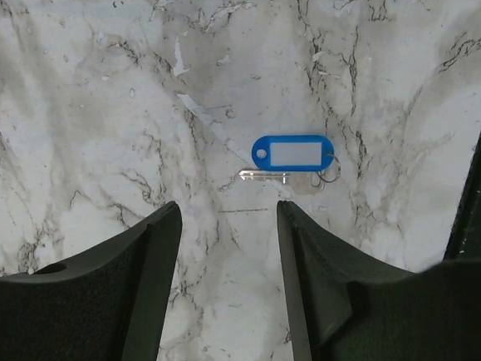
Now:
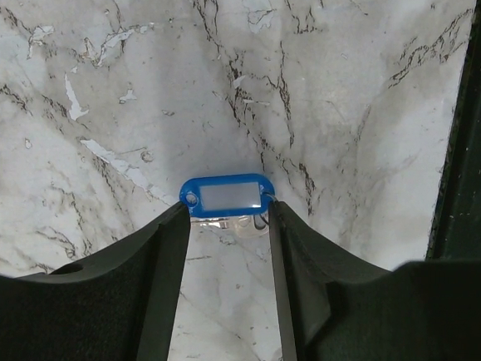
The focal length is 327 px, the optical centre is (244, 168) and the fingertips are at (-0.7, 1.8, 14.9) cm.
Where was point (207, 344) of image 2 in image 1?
[249, 295]
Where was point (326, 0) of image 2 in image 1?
out of view
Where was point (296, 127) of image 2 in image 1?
[358, 99]
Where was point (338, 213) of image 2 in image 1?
[383, 178]
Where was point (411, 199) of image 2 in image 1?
[446, 171]
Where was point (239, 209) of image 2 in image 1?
[301, 166]
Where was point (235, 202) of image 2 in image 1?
[299, 159]
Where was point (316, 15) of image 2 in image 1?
[388, 7]
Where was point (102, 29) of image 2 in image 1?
[215, 2]
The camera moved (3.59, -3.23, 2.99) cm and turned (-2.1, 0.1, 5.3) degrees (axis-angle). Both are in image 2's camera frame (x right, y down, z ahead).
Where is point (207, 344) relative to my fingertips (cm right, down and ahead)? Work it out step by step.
Match in image 1: (249, 295)
Lens distortion: small
With the camera's turn undone = (249, 295) rotated by (2.1, -0.1, -5.3) degrees = (259, 280)
Parallax in y = 280 − 344 = -64 px
Pixels from centre = 280 − 168 = 112 px
Depth = (focal length × move down − pixels from centre × move ahead) ÷ parallax = (327 × (-3.23) − 112 × 2.99) ÷ (-64) = (-1056.21 − 334.88) ÷ (-64) = -1391.09 ÷ (-64) = 21.7 cm
Right of the camera = (x − centre x) × depth ÷ focal length = (207 − 244) × 21.7 ÷ 327 = -2.5 cm
Down from the camera = (y − centre y) × depth ÷ focal length = (344 − 168) × 21.7 ÷ 327 = 11.7 cm
Offset = (right, down, depth) − fingertips = (-2.5, 11.7, 21.7) − (-0.7, 1.8, 14.9) = (-1.8, 9.9, 6.8) cm
Between the fingers? no
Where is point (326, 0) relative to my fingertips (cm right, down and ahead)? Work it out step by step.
Match in image 1: out of view, so can't triangulate
Depth by eye ≈ 13.0 cm
Right of the camera = (x − centre x) × depth ÷ focal length = (326 − 244) × 13.0 ÷ 327 = 3.3 cm
Down from the camera = (y − centre y) × depth ÷ focal length = (0 − 168) × 13.0 ÷ 327 = -6.7 cm
Offset = (right, down, depth) − fingertips = (3.3, -6.7, 13.0) − (-0.7, 1.8, 14.9) = (4.0, -8.5, -1.9) cm
Between the fingers? no
